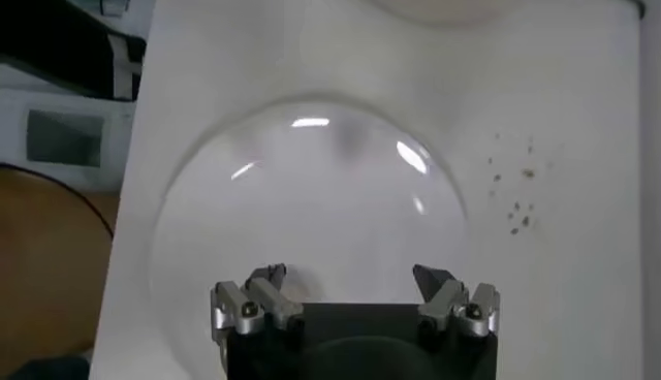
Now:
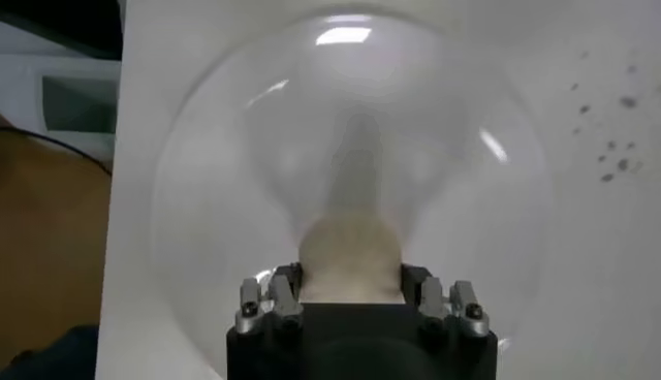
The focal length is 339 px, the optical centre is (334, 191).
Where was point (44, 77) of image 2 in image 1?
[31, 111]
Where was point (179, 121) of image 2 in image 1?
[180, 179]
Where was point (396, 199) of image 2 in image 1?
[351, 245]
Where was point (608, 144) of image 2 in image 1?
[515, 204]
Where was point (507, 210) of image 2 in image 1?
[437, 255]
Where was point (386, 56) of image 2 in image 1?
[346, 134]
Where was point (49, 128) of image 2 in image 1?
[30, 159]
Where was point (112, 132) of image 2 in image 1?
[93, 165]
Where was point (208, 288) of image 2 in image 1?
[194, 316]
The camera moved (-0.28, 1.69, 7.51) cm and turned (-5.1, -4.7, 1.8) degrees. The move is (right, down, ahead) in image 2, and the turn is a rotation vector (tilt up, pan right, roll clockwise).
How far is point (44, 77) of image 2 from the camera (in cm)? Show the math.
In image 1: (31, 111)
Lens distortion: small
Without the rotation = (31, 111) rotated by (5.1, 4.7, -1.8) degrees = (69, 94)
Disparity in x = 69 − 44 = 25 px
Pixels from centre = 69 − 334 = -265 px
Depth = (focal length × move right − pixels from centre × move ahead) ÷ disparity = (339 × (-0.28) − (-265) × 7.51) ÷ 25 = (-94.92 − (-1990.15)) ÷ 25 = 1895.23 ÷ 25 = 75.8 cm
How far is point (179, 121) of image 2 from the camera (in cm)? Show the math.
In image 1: (180, 179)
Lens distortion: small
Without the rotation = (180, 179) rotated by (5.1, 4.7, -1.8) degrees = (211, 154)
Disparity in y = 154 − 121 = 33 px
Pixels from centre = 154 − 191 = -37 px
Depth = (focal length × move down − pixels from centre × move ahead) ÷ disparity = (339 × 1.69 − (-37) × 7.51) ÷ 33 = (572.91 − (-277.87)) ÷ 33 = 850.78 ÷ 33 = 25.8 cm
